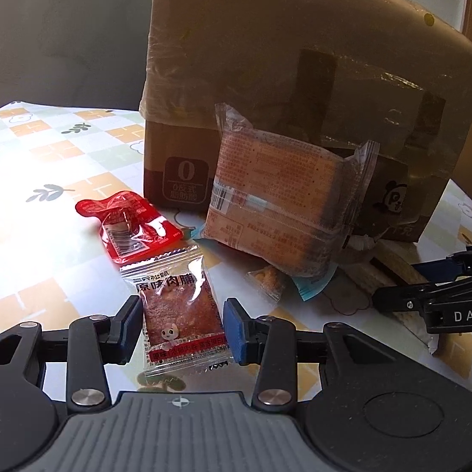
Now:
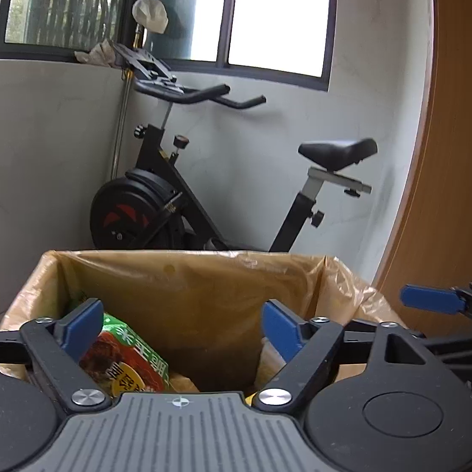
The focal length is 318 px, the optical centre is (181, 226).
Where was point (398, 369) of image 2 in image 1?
on the gripper
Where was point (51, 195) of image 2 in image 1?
[132, 59]
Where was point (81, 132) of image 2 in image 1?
hidden
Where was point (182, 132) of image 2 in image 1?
hidden
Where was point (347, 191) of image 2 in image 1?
hidden
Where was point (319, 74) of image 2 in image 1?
out of view
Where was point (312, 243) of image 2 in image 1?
hidden
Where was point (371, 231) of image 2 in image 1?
hidden
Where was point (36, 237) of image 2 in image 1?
[114, 96]
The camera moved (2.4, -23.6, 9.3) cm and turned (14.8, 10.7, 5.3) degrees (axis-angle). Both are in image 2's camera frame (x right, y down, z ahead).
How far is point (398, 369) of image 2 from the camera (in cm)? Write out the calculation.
In image 1: it moves with the camera, so can't triangulate
Depth ≈ 6.3 cm
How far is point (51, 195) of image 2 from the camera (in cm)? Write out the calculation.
In image 1: (132, 59)
Lens distortion: too large to triangulate
Depth ≈ 122.1 cm
